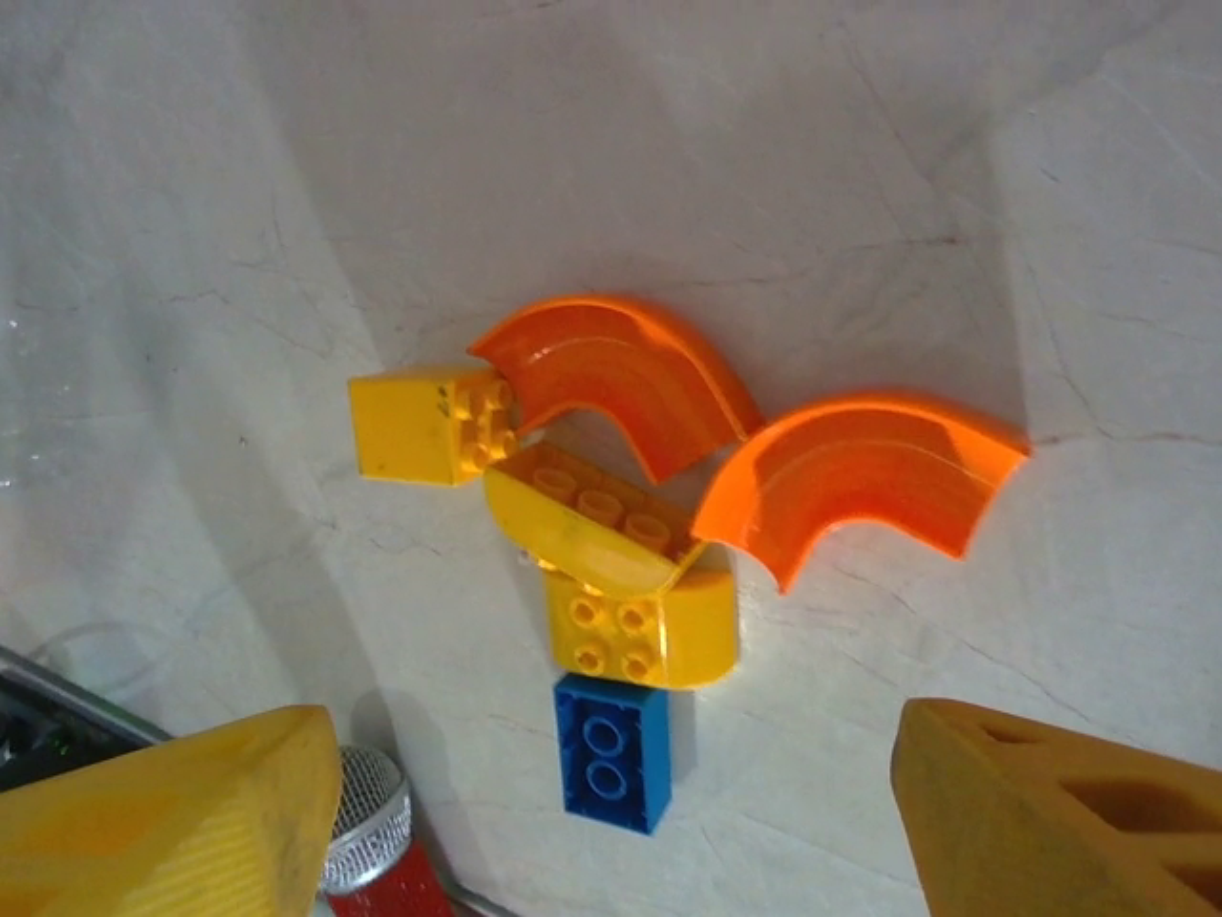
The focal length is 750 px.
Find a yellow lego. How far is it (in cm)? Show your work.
Position in the image: (430, 425)
Edge pixels: (354, 426), (508, 426)
Size in pixels = 508 − 354 = 154 px
Physical size ≈ 4.8 cm
Distance = focal length × physical size ÷ size in pixels = 750 × 4.8 ÷ 154 = 23.4 cm
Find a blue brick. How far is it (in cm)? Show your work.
Position in the image: (613, 726)
Edge pixels: (561, 755), (669, 750)
Size in pixels = √((669 − 561)² + (755 − 750)²) = 108 px
Physical size ≈ 3.6 cm
Distance = focal length × physical size ÷ size in pixels = 750 × 3.6 ÷ 108 = 25.0 cm
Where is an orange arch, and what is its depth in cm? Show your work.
Position in the image: (913, 463)
Edge pixels: (698, 517), (1027, 451)
Size in pixels = √((1027 − 698)² + (517 − 451)²) = 336 px
Physical size ≈ 8.1 cm
Distance = focal length × physical size ÷ size in pixels = 750 × 8.1 ÷ 336 = 18.1 cm
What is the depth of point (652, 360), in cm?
20.4
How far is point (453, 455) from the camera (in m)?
0.221
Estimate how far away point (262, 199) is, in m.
0.270
